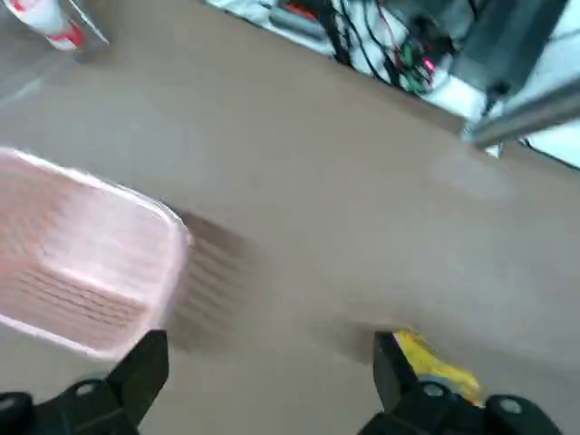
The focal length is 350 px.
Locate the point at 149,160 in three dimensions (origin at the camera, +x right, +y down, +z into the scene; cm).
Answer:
(-23.8, -10.3, 58.5)

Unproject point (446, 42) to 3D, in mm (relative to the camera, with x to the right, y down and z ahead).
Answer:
(264, -308, 595)

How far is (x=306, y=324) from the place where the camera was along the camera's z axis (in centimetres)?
59.8

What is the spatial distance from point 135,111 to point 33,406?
57.3 cm

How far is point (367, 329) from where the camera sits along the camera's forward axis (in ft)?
1.981

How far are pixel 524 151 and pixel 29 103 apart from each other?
33.43 inches

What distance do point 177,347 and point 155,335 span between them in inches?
19.89

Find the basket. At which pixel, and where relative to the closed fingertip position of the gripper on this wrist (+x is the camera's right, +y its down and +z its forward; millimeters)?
(82, 282), offset (-332, 47, 414)

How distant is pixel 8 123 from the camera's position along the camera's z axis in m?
0.574

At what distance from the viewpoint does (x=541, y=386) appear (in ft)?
2.035

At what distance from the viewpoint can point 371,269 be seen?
0.604 m

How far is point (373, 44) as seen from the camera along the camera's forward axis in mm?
604

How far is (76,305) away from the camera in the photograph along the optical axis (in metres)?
0.504

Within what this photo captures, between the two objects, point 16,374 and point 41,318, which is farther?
point 16,374

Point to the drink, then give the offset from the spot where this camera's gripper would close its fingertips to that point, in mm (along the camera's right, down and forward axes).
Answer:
(435, 362), offset (244, 180, 417)

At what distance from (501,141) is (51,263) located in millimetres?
740

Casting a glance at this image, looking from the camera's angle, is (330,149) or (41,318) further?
(330,149)

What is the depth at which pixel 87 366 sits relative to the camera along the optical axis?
579 millimetres

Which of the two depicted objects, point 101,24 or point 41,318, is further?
point 101,24
